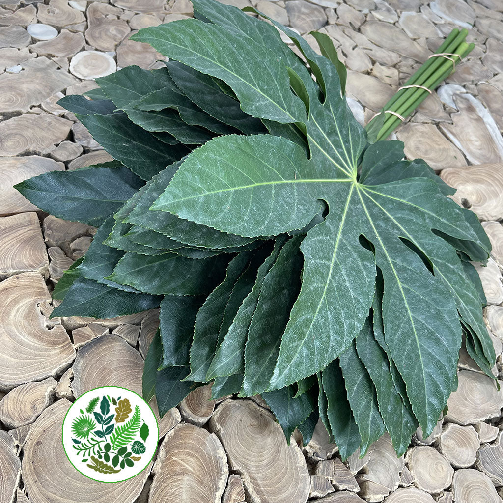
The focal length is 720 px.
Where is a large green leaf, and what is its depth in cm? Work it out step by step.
Position in the image: (342, 256)
Endpoints: (204, 145), (458, 349)
Size in pixels = √((458 − 204)² + (349 − 145)²) = 326 px
Actual size ≈ 24.0 cm
Depth = focal length × actual size / size in pixels = 720 × 24.0 / 326 = 53.0 cm
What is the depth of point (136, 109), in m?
0.572
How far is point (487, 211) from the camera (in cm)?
77.4
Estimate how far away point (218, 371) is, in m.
0.503
